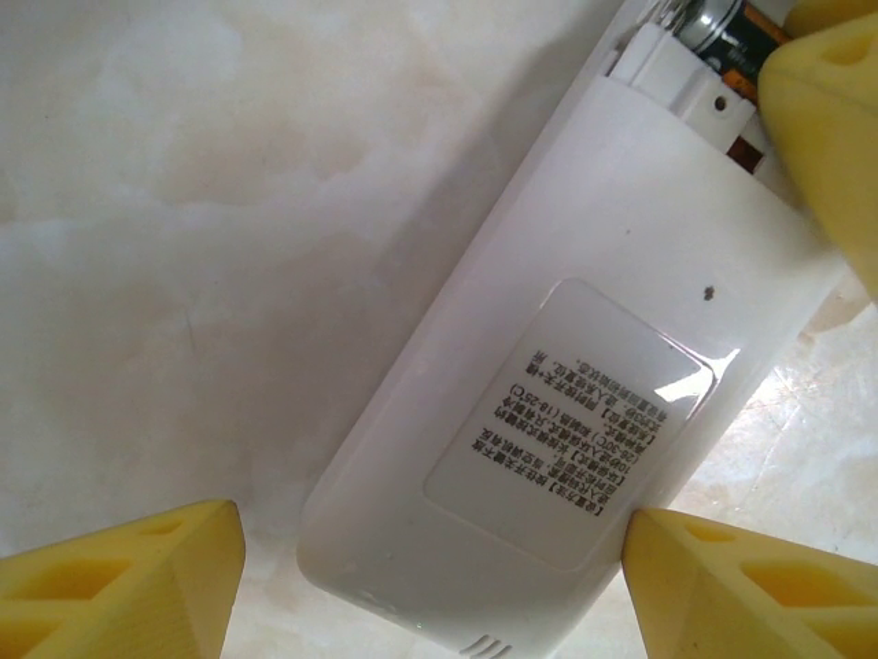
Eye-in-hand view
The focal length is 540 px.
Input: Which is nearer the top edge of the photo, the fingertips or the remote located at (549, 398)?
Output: the remote located at (549, 398)
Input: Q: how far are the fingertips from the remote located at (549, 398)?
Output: 3.2 cm
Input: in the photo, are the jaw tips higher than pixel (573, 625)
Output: yes
